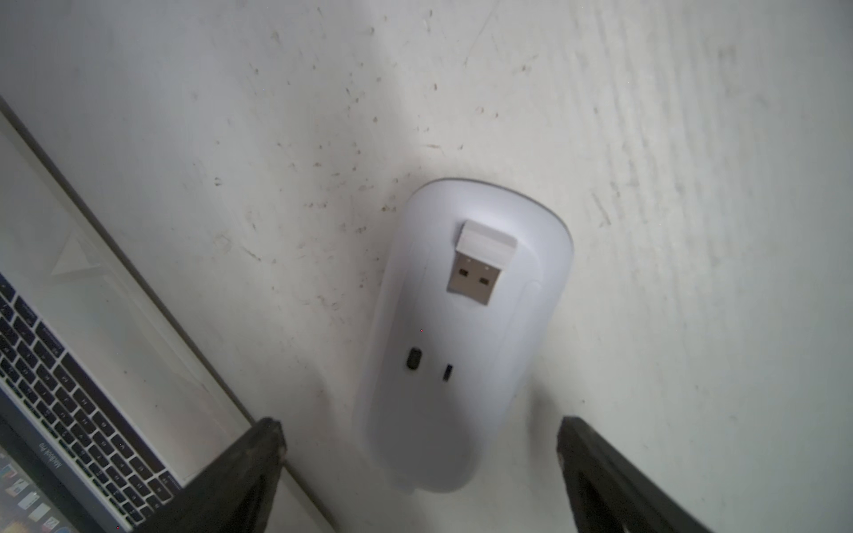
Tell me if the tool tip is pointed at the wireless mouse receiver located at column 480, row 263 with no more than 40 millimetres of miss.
No.
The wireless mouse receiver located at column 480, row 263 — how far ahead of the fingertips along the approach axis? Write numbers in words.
Fourteen millimetres.
